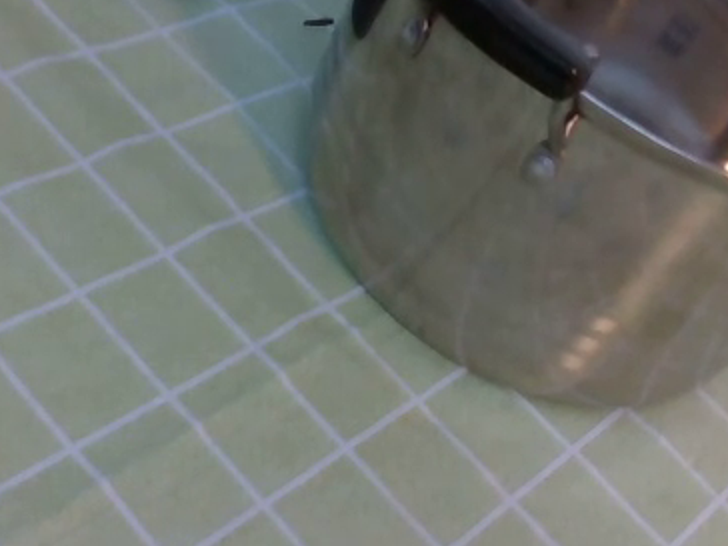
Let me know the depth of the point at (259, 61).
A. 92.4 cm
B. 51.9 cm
B.
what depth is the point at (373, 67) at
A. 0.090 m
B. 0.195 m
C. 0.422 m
C.
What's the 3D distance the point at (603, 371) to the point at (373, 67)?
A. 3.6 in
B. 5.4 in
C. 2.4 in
B.
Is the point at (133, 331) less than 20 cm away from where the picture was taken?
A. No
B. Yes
A.
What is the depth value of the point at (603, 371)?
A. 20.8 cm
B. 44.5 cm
B.
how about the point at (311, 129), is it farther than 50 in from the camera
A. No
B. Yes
A.
